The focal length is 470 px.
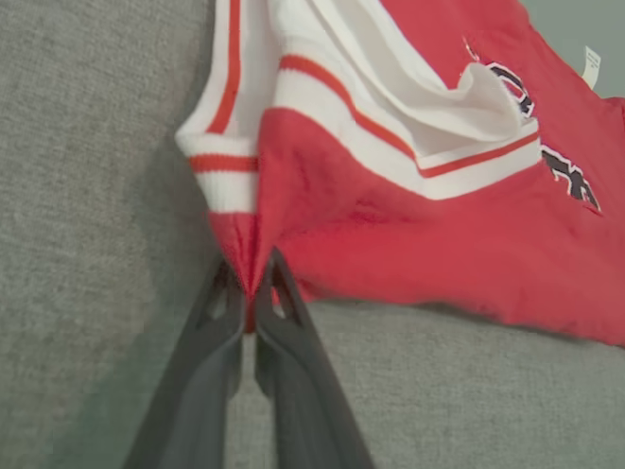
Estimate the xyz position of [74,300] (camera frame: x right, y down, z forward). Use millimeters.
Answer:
(-49, 14, 90)

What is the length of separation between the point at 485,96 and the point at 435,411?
0.364 feet

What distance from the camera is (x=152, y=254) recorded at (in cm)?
10.4

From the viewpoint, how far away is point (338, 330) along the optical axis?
13.8cm

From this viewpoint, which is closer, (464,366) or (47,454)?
(47,454)

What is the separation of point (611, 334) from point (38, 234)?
27.9 centimetres

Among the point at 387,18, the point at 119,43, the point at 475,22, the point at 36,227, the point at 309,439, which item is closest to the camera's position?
the point at 309,439

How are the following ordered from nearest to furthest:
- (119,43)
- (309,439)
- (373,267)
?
1. (309,439)
2. (119,43)
3. (373,267)

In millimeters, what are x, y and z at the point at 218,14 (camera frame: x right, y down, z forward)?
(-28, -67, 136)

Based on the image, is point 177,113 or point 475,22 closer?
point 177,113

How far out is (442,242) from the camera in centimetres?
17.0

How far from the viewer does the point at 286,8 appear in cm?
13.6

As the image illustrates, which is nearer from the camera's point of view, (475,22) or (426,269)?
(426,269)

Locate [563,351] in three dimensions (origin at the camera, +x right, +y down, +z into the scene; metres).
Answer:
(0.114, 0.054, 0.231)

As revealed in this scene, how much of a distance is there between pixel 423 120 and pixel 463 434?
10.8cm

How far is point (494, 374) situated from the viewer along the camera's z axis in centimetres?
18.7

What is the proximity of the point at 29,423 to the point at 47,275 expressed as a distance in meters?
0.029

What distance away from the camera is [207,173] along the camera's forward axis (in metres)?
0.096

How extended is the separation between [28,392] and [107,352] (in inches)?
0.66

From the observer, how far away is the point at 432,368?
16.2 cm

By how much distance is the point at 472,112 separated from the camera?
17.8 cm

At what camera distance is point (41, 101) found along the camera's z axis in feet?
0.312

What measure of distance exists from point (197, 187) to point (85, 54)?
43 millimetres
